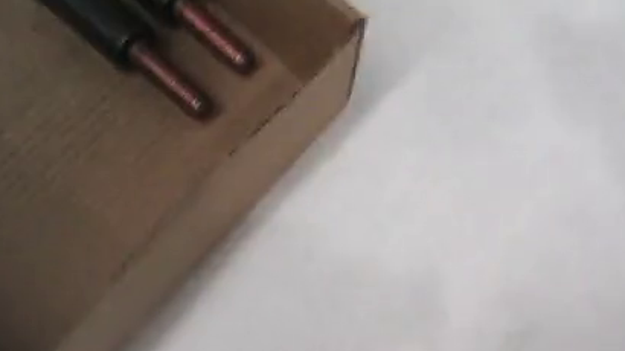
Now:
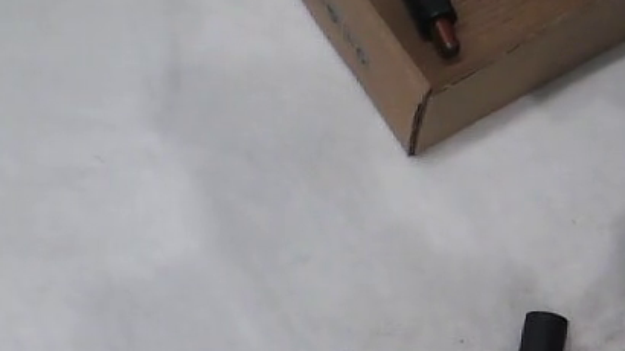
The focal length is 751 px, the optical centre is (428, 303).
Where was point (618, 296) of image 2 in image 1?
out of view
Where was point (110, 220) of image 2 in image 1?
out of view
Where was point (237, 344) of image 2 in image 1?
out of view
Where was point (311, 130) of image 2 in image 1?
out of view
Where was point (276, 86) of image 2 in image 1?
out of view
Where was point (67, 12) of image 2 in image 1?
out of view
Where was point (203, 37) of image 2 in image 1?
out of view
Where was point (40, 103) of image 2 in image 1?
out of view
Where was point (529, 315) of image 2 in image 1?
out of view
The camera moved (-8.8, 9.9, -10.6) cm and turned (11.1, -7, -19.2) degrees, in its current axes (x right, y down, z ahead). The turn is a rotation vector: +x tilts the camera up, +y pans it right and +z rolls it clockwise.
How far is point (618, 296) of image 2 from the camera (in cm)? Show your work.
Match in image 1: out of view, so can't triangulate
Depth ≈ 31.9 cm
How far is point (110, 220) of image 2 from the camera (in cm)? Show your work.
Match in image 1: out of view, so can't triangulate
Depth ≈ 30.0 cm
